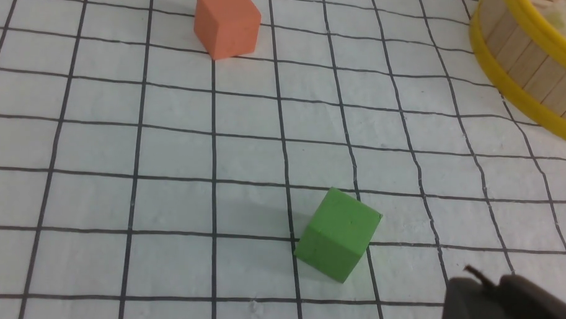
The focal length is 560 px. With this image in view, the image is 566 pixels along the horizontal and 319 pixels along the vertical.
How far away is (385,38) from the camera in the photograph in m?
0.49

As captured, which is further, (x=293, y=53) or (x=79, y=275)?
(x=293, y=53)

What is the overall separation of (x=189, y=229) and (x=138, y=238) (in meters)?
0.03

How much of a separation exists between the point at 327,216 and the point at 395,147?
0.389 ft

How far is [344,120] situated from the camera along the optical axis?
1.349ft

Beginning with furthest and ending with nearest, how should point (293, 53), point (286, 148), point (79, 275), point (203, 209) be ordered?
point (293, 53) → point (286, 148) → point (203, 209) → point (79, 275)

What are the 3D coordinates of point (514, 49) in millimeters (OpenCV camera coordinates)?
(184, -87, 453)

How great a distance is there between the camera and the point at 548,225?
39.3 cm

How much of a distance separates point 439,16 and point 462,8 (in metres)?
0.03

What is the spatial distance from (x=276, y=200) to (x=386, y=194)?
0.08 m

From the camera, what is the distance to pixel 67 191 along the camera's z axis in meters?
0.32

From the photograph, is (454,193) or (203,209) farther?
(454,193)

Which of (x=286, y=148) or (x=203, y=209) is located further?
(x=286, y=148)

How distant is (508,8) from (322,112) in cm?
18.0

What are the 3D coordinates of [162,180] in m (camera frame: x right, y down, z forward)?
(-0.074, 0.013, 0.341)

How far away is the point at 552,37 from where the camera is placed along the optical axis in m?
0.42

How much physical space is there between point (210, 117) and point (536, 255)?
0.24 m

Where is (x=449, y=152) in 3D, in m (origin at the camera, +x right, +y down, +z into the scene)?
(0.123, -0.005, 0.415)

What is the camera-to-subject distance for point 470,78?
0.48 m

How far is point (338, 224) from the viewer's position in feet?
1.01

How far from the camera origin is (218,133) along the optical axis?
1.230ft

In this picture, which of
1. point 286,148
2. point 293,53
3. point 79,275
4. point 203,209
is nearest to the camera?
point 79,275

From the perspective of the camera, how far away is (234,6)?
0.41 m
